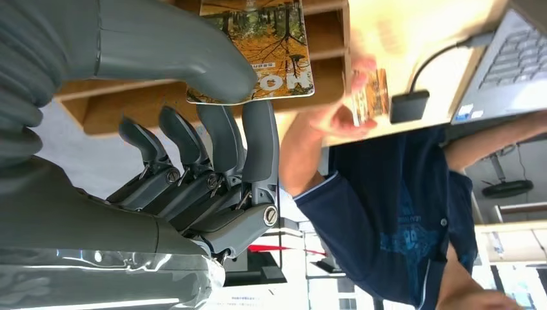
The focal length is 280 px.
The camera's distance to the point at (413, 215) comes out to 59 centimetres.
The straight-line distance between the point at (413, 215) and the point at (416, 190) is 5 centimetres.
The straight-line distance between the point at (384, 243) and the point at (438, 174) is 20 centimetres.
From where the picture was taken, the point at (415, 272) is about 56 centimetres away.
